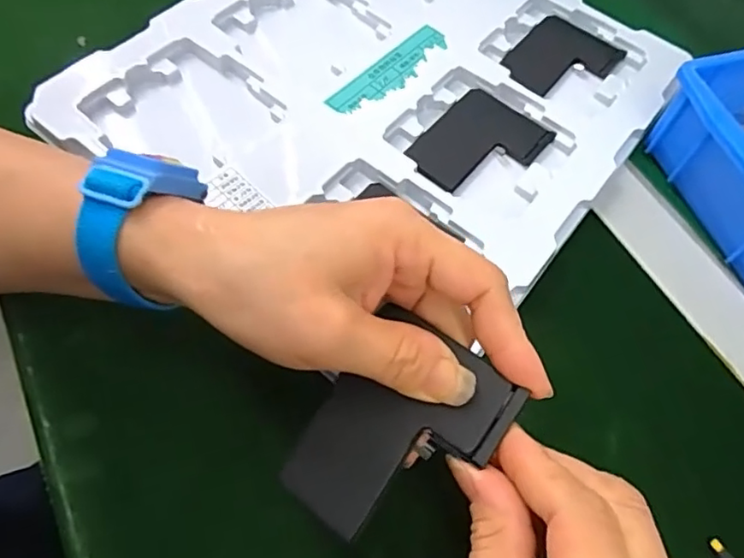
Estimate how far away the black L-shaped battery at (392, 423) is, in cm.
20.0
